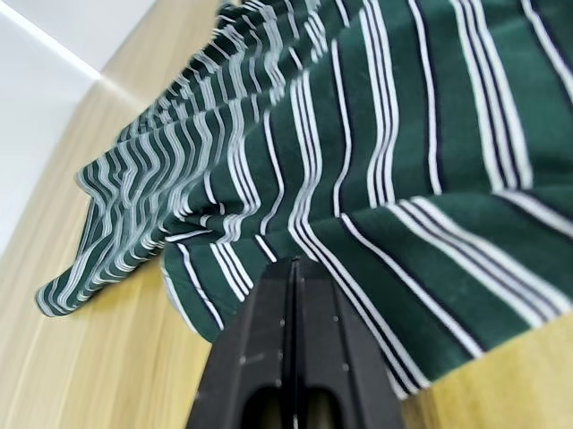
Operator: Depth-wise, which is further back, the spot at pixel (x=363, y=37) or the spot at pixel (x=253, y=19)?
Robot: the spot at pixel (x=253, y=19)
Operator: how far away is the striped cloth near (x=403, y=178) from the camera in this shot
Robot: 0.119 metres
Operator: Can you tell how far the spot at pixel (x=494, y=82) is from the camera?
Robot: 0.110 metres
